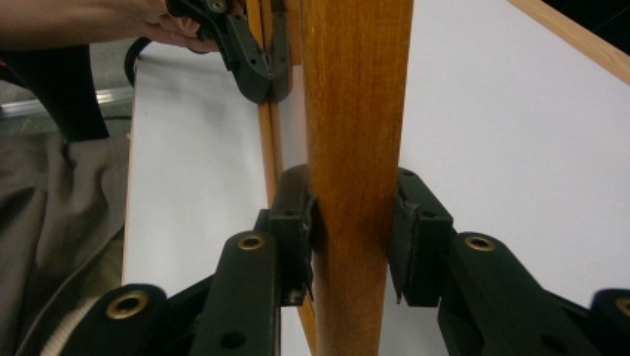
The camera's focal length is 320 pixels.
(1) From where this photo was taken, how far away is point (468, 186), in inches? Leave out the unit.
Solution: 10.2
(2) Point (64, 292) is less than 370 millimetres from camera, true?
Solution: yep
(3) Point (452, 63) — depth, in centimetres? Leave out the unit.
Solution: 36.7
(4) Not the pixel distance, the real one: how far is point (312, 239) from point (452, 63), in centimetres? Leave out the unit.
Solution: 35.1
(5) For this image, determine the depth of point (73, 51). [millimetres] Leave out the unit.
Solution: 415
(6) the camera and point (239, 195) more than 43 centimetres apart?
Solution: nope
